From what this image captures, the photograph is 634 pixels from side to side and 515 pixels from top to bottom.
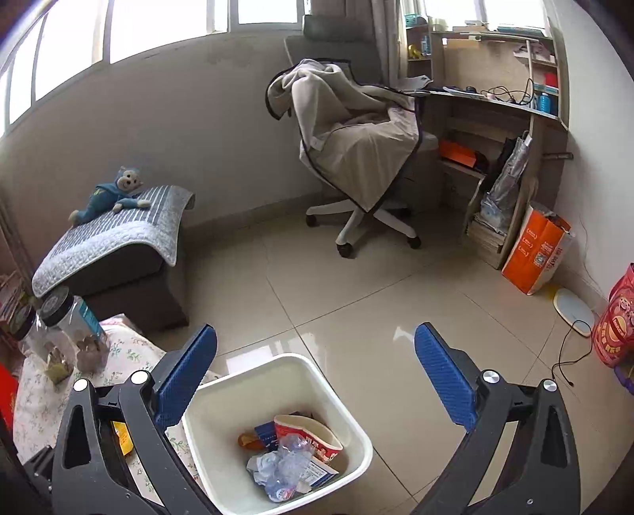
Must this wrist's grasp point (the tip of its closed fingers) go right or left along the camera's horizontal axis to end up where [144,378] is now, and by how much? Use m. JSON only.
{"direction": "left", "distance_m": 0.060}

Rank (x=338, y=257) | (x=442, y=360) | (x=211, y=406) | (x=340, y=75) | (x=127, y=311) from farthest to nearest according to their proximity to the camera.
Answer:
(x=338, y=257) > (x=340, y=75) > (x=127, y=311) > (x=211, y=406) > (x=442, y=360)

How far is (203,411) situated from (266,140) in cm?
118.0

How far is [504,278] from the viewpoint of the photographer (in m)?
0.839

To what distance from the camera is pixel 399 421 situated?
47.7 centimetres

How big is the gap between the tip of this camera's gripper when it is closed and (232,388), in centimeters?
29.4

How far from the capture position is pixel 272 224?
1.303 meters

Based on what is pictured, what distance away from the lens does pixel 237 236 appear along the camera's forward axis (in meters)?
1.217

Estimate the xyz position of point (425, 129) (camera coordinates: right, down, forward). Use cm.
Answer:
(56.6, -67.7, 106.0)

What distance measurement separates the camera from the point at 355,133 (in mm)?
703

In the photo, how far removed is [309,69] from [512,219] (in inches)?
38.22

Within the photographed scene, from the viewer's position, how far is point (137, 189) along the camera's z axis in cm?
75.2

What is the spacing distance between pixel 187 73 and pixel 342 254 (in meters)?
1.115

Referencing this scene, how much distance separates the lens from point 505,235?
0.815 m

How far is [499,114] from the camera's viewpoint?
31.93 inches

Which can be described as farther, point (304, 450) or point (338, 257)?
point (338, 257)

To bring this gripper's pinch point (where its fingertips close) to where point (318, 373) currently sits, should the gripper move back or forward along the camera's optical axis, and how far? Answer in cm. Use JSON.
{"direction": "forward", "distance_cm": 20.2}

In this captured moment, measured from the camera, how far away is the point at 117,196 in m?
0.673

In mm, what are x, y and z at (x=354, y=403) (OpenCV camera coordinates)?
(91, 361, 530)

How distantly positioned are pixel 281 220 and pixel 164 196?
2.210 ft

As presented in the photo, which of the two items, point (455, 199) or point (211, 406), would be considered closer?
point (211, 406)

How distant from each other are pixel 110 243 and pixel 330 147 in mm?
720

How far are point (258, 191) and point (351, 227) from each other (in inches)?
21.80

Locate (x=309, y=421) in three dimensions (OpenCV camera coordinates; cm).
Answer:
(-1.5, 31.3, 39.8)

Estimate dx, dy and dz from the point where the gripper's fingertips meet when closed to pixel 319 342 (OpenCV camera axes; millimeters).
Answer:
(6, 208, 561)

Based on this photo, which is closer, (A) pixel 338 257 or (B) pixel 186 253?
(A) pixel 338 257

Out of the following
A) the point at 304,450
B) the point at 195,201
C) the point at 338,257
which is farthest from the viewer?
the point at 195,201
